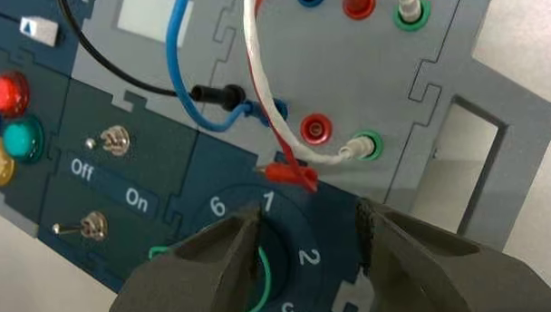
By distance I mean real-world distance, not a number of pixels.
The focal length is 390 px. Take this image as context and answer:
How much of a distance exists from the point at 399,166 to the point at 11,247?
0.417 m

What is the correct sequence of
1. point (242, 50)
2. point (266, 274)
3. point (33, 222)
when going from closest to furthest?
point (266, 274), point (242, 50), point (33, 222)

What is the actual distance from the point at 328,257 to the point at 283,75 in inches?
3.33

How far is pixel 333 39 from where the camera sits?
0.166 m

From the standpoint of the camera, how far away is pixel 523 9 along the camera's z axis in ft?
0.679

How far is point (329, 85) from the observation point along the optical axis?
0.168m

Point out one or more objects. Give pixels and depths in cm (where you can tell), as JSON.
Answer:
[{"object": "white wire", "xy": [251, 18]}, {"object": "blue wire", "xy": [180, 18]}, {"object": "red socket", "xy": [360, 4], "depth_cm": 15.3}]

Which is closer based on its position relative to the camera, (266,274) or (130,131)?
(266,274)

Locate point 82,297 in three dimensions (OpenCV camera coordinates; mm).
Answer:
(-181, 132, 365)

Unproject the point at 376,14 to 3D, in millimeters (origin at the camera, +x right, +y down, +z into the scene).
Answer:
(42, -59, 158)

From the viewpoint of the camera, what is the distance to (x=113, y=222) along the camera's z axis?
0.739 ft

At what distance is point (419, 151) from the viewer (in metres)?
0.153

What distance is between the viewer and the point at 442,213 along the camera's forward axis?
8.87 inches

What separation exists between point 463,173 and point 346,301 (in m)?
0.107

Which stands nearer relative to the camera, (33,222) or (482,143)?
(482,143)

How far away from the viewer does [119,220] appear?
22.3cm

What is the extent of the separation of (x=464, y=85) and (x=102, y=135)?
18.4 cm

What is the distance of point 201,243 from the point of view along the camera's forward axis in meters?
0.097
